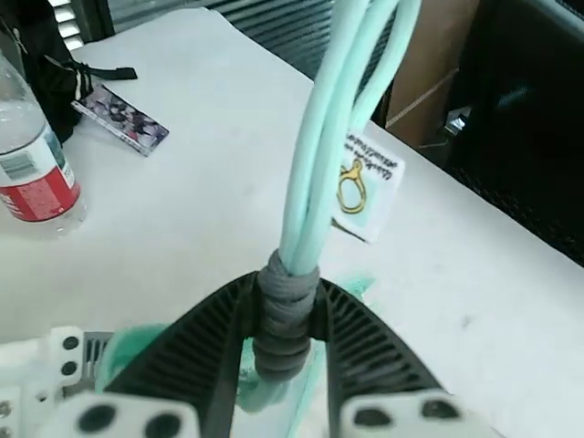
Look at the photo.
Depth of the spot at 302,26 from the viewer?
roughly 37.0 inches
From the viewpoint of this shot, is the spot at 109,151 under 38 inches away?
yes
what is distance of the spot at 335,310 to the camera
roughly 4.6 inches
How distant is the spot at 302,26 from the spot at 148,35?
roughly 16.2 inches
